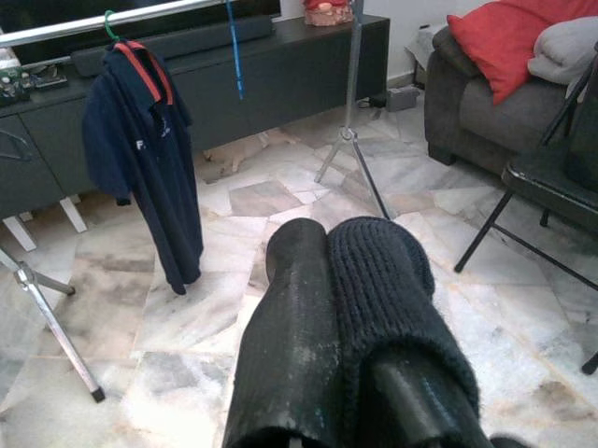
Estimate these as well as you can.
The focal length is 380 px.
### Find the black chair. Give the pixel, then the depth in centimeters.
551,187, 84.4 centimeters

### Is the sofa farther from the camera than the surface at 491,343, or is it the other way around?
As for the sofa and the surface at 491,343, the farther away is the sofa.

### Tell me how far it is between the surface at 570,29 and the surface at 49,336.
The distance from the surface at 570,29 to the surface at 49,336 is 178.4 centimeters.

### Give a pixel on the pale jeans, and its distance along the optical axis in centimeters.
No pale jeans in view, so I can't say.

